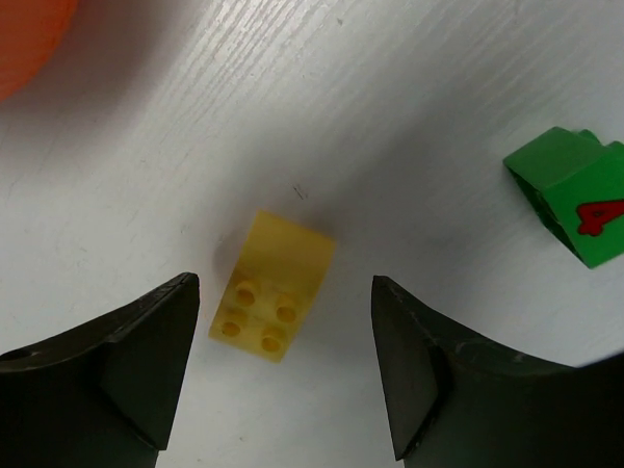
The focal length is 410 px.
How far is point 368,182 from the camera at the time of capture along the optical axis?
0.487ft

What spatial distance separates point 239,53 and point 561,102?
0.105 m

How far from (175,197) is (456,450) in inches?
5.00

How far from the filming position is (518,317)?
0.169 m

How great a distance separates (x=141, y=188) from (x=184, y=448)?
0.503 ft

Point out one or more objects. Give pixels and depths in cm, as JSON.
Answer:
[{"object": "green lego brick", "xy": [581, 212], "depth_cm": 11.5}, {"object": "yellow brick", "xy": [275, 285], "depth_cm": 14.8}, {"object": "orange tub", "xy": [15, 30], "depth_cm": 9.2}]

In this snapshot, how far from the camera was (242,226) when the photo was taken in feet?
0.525

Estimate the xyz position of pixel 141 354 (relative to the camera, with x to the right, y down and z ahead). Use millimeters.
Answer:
(-41, 29, 96)

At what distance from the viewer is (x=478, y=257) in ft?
0.520

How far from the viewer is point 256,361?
0.191 metres

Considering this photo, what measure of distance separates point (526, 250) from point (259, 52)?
120 millimetres

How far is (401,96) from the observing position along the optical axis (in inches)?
5.32

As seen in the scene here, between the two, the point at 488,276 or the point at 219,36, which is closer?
the point at 219,36

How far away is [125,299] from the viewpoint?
18.0 cm

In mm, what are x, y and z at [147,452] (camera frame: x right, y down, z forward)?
(-42, 55, 100)

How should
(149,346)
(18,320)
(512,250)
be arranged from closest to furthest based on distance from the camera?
(149,346), (512,250), (18,320)

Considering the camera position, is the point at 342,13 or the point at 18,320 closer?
the point at 342,13

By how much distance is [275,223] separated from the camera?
0.155 meters
